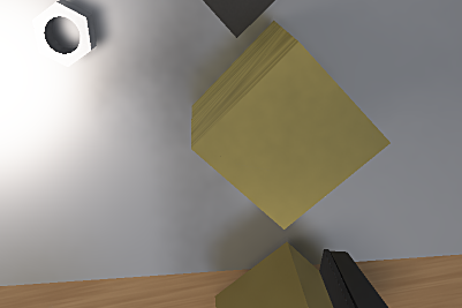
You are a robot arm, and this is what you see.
Compute the distance along the gripper's forward axis from the finger tips to the cube @ x=281, y=128. Use inches. A rough figure will do.
=> 1 inch
How far are the fingers' ends from the spot at pixel x=74, y=79 (inches)? A rough figure will do.
=> 3 inches
The cube @ x=281, y=128, relative to the gripper: left side or right side?
=> right
